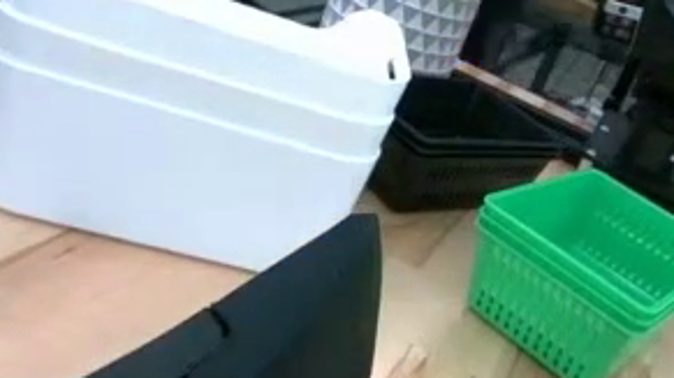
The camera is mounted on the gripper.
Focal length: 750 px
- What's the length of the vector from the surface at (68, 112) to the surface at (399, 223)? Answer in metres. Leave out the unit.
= 0.230
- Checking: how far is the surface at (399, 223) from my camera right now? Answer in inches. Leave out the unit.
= 20.4
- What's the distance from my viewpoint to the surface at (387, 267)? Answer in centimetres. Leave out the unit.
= 46.7
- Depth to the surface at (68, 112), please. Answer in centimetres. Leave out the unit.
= 37.3
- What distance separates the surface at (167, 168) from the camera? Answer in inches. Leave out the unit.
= 15.3
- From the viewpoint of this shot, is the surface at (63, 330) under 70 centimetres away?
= yes
